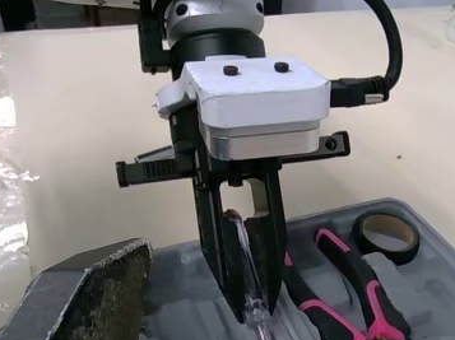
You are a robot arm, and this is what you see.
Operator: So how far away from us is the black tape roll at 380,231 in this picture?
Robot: 32.6 centimeters.
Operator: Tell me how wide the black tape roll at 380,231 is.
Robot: About 4.3 centimeters across.
